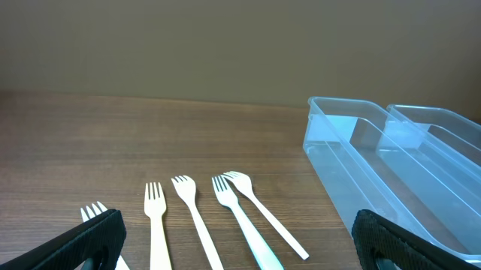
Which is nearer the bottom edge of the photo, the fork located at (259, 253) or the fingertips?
the fork located at (259, 253)

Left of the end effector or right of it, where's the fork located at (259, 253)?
right

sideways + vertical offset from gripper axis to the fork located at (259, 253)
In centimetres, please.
2.1 to the right, 16.0 down

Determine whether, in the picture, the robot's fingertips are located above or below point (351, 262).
above

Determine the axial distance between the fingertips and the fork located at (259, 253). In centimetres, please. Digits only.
11.0

